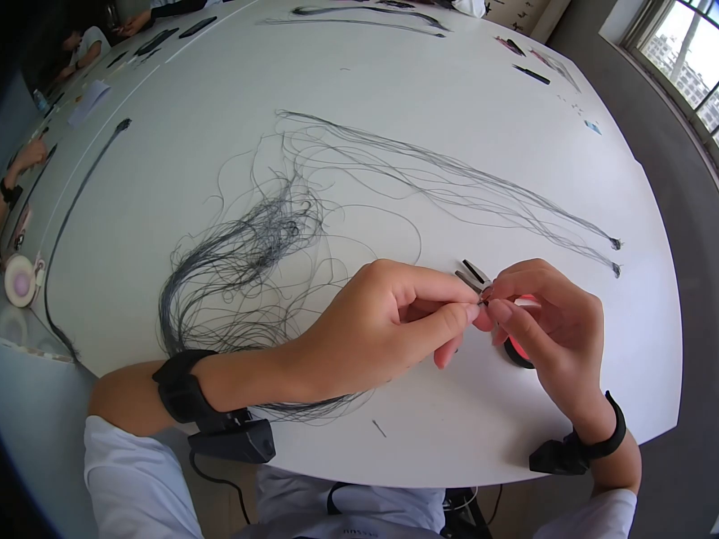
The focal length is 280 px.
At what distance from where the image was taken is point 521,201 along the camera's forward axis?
0.28 meters

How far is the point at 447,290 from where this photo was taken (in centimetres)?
14.3

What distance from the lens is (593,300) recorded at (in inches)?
4.82

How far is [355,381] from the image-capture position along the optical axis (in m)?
0.13

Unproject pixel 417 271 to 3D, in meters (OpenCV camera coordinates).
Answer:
(0.030, 0.001, 0.142)

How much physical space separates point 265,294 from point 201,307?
6.7cm

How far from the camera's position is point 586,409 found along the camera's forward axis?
12.0 centimetres

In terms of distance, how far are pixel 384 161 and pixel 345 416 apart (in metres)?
0.25

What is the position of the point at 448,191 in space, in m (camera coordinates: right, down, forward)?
(0.093, -0.084, 0.275)

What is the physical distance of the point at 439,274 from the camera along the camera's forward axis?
0.14 m

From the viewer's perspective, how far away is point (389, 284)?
134mm

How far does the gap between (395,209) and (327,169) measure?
0.279 feet

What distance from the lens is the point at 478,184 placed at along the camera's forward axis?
280 mm

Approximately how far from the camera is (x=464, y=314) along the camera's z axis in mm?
139

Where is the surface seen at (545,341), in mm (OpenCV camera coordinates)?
(105, 42, 128)

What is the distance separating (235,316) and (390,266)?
0.511 ft
